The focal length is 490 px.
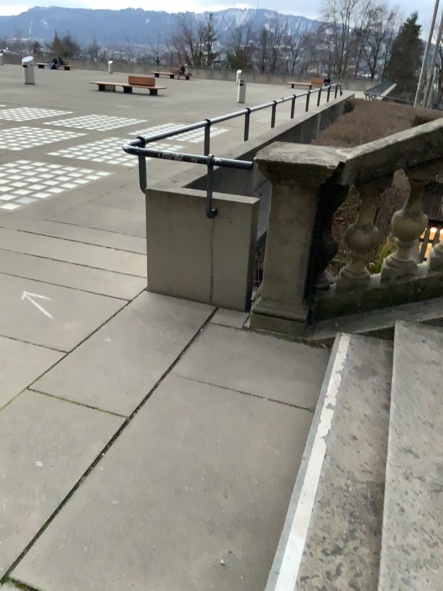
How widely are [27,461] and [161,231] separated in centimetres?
183

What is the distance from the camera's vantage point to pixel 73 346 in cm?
294

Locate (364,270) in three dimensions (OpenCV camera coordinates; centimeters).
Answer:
(93, -12, 319)

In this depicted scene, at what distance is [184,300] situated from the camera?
3.58m

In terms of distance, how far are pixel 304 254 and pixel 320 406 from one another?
1.00 metres

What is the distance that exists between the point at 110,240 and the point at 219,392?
2.38 m

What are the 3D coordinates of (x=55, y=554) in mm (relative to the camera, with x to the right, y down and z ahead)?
(-587, 941, 1749)

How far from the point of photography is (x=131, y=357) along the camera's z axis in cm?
289

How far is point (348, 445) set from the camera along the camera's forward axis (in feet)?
7.05

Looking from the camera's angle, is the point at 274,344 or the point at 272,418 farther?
the point at 274,344

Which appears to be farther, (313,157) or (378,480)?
(313,157)

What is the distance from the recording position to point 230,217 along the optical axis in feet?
10.6

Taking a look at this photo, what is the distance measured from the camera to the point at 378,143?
2.76m

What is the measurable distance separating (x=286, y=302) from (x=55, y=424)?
5.14ft

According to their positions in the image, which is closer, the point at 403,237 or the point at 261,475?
the point at 261,475

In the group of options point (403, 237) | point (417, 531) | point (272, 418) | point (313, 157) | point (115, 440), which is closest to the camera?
point (417, 531)

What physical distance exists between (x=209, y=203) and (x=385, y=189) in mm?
1094

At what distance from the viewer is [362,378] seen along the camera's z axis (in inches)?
103

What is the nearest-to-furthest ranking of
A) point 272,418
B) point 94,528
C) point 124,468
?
point 94,528 < point 124,468 < point 272,418

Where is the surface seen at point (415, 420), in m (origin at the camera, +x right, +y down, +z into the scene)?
(0.82, 0.55, 2.07)

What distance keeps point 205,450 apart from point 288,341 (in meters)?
1.13

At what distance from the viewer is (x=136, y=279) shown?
3.84m

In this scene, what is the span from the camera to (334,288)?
3.26m
